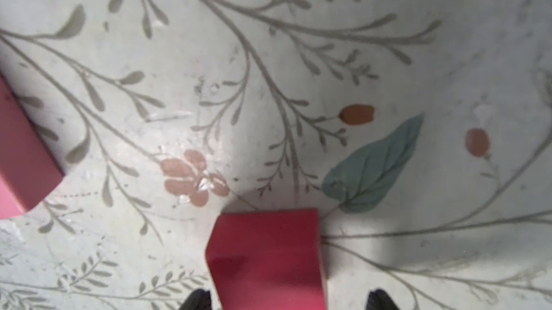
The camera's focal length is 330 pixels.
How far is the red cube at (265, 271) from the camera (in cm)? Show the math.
True size ≈ 3.1 cm
Endpoints: (211, 275), (323, 268)
Size in pixels = √((323 - 211)² + (275 - 268)²) = 112 px
Depth = focal length · true size / size in pixels = 330 · 3.1 / 112 = 9.1 cm
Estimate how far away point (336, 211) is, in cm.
9.5
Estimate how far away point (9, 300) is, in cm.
12.8
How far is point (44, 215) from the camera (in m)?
0.106
